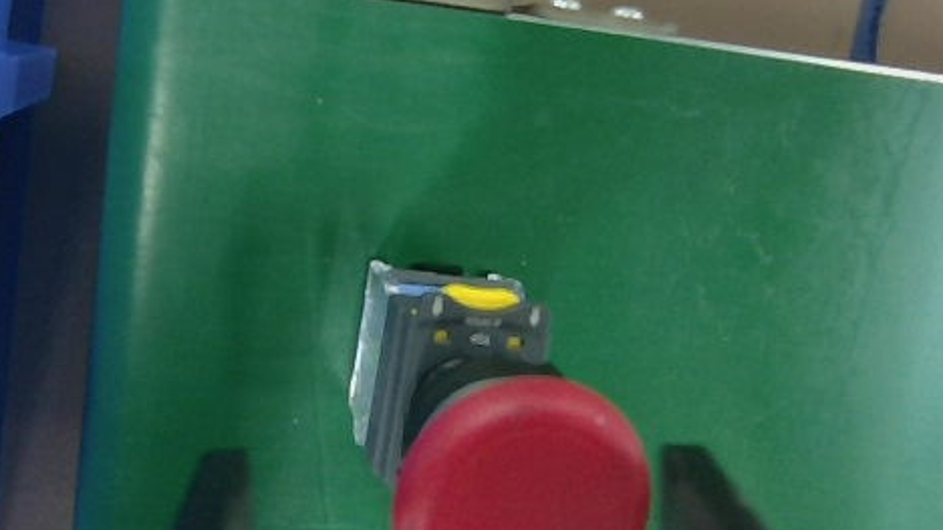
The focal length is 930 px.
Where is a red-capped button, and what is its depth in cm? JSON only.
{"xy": [522, 492], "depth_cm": 13.9}
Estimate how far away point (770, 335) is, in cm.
21.9
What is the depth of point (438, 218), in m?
0.202
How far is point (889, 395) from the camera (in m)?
0.227
